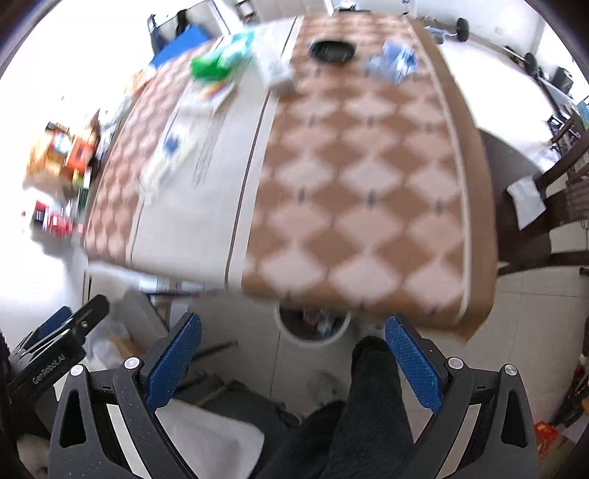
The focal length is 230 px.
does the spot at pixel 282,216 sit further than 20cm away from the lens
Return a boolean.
true

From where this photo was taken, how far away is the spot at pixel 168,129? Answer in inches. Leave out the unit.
15.3

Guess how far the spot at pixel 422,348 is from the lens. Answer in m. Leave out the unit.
0.074

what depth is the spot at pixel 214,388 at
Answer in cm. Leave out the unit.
81.9

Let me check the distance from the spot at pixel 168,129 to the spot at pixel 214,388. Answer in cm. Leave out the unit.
97.3

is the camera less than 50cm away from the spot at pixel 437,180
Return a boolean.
true

